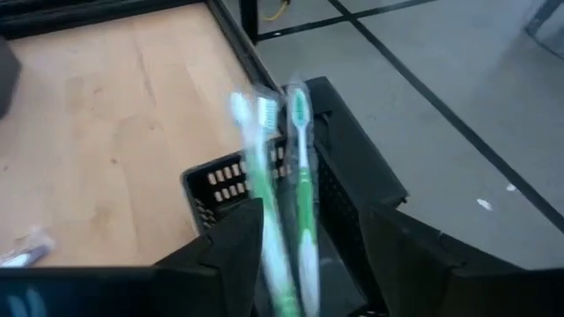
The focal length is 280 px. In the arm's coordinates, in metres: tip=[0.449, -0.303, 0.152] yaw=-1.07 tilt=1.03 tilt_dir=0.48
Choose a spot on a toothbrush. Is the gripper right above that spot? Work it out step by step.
Toothbrush: at (308, 258)
Going straight down, the gripper lands at: (294, 286)
Error right in the image ≈ 0.011 m
Error up in the image ≈ 0.018 m
Image right, in the arm's axes = (cos(yaw), sin(yaw)) = (cos(-1.07), sin(-1.07)) = (0.480, -0.877)
Image up, in the arm's axes = (-sin(yaw), cos(yaw)) = (0.877, 0.480)
Move = error right × image right + error up × image up = 0.011 × (0.480, -0.877) + 0.018 × (0.877, 0.480) = (0.021, -0.001) m
New position = tip + move = (0.449, -0.303) + (0.021, -0.001) = (0.470, -0.304) m
Distance to move = √(0.021² + (-0.001)²) = 0.021 m
Lined up (within 0.02 m)? 0.021 ≥ 0.02, so no
